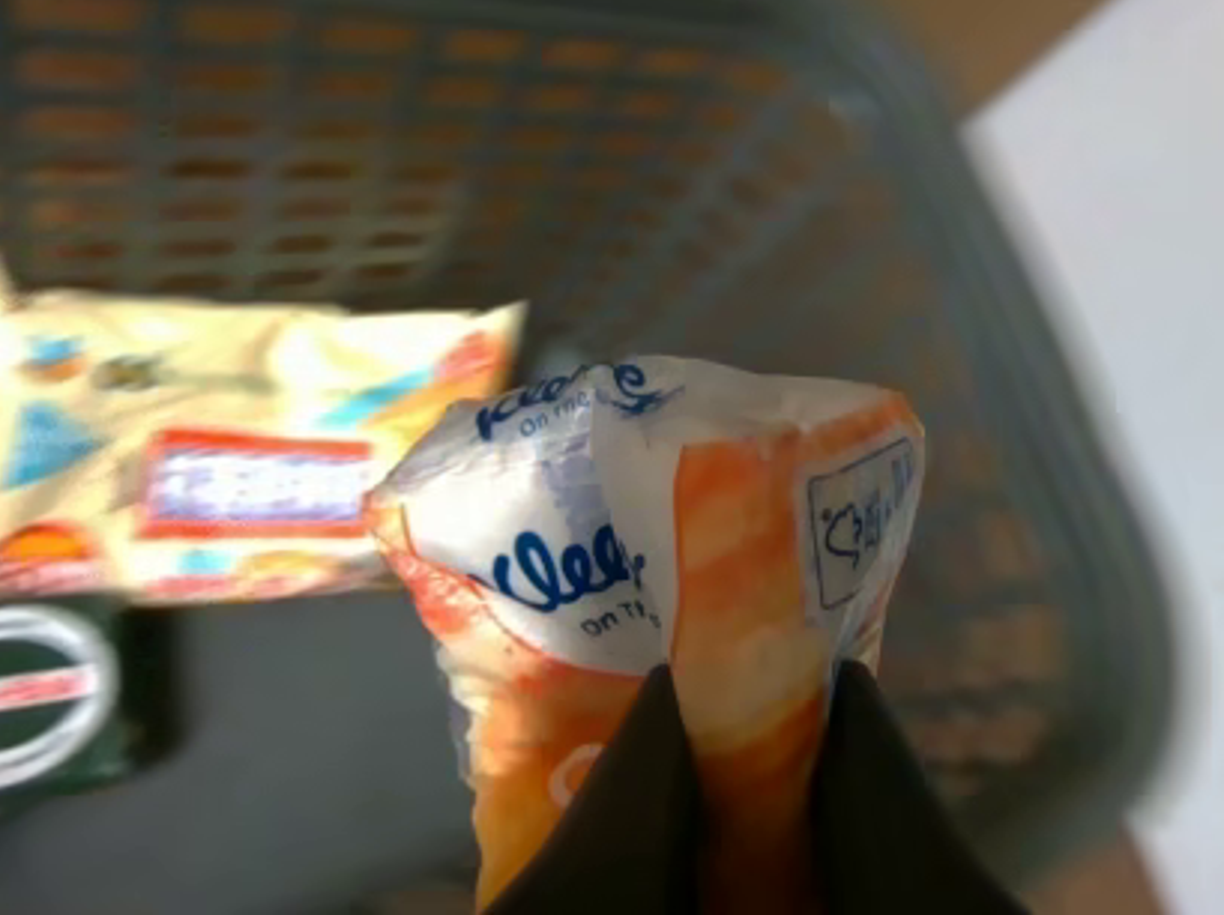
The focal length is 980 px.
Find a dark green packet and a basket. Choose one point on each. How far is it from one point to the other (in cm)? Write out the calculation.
Dark green packet: pixel (19, 689), depth ≈ 31.0 cm
Basket: pixel (216, 79), depth ≈ 28.2 cm
Offset in the image plane ≈ 20.4 cm
Depth offset = 31.0 - 28.2 = 2.8 cm
Total distance = sqrt(offset in the image plane^2 + depth offset^2) = sqrt(20.4^2 + 2.8^2) = 20.6 cm
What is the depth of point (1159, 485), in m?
0.624
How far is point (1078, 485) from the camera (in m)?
0.319
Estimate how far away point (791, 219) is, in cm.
40.9
